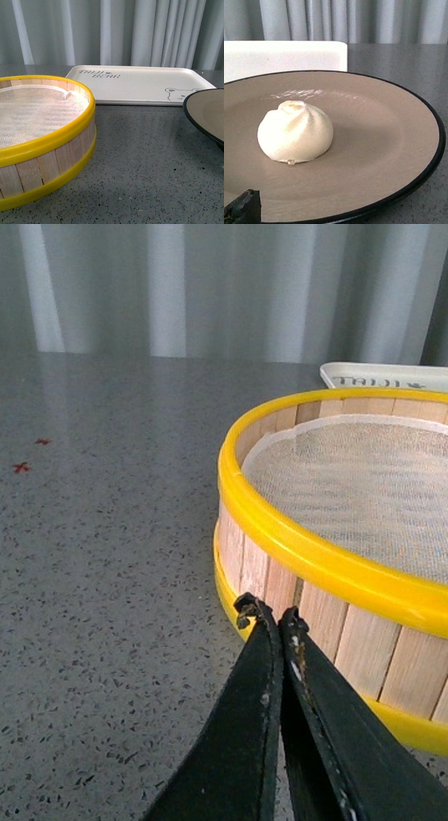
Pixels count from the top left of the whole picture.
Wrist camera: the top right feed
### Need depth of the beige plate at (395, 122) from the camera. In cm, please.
Approximately 26.0 cm.

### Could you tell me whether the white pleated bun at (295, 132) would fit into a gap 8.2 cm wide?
Yes.

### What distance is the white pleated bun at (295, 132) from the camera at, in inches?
Maybe 8.6 in.

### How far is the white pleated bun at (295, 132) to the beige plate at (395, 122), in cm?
roughly 9.0 cm

